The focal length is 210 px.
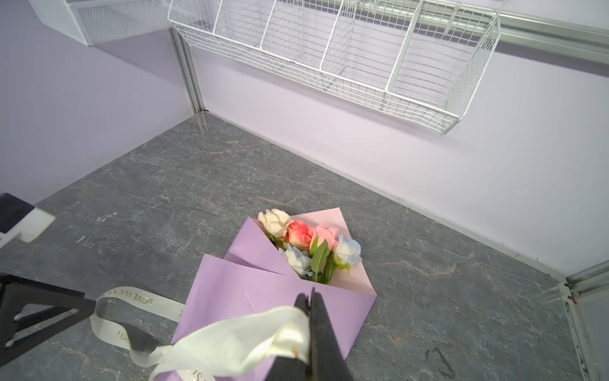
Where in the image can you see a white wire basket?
(329,49)

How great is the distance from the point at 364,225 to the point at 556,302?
0.418m

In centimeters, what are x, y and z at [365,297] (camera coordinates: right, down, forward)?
(10.2, 18.8, 37.9)

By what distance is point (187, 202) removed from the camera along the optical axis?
52.3 centimetres

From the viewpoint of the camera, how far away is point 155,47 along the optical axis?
2.035 feet

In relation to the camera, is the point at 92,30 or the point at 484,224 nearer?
the point at 92,30

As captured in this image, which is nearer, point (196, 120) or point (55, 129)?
point (55, 129)

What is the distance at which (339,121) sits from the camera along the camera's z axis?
57.3cm

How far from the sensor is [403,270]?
1.522ft

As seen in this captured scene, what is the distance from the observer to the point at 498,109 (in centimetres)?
40.1

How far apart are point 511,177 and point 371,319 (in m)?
0.402

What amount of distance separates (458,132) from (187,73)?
2.644ft

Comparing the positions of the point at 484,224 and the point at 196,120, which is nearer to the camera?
the point at 484,224

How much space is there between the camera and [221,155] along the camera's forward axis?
2.101ft

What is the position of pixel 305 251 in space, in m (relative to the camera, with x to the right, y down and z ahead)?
(-0.004, 0.122, 0.409)

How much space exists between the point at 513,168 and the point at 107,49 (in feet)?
3.182

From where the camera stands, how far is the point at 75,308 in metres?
0.245

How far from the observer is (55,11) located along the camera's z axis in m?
0.370
